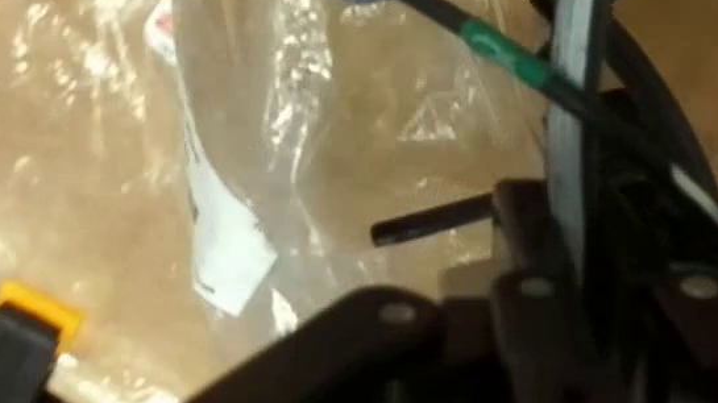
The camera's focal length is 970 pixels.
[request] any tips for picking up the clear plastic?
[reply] Pinch a raised fold gently, since it's thin, shiny and likely to slip or crumple.
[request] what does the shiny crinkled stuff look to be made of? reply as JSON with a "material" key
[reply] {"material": "clear plastic film"}
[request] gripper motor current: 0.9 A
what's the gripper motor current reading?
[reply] 0.9 A
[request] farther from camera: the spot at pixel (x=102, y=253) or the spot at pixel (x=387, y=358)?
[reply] The spot at pixel (x=102, y=253)
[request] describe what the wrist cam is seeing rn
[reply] Crinkled clear plastic lies over a tan surface, with a white tag or piece of paper at left of centre. Dark gripper linkages and cables fill the bottom and right, one cable with a green band. A black and yellow-orange item pokes in at the lower left.
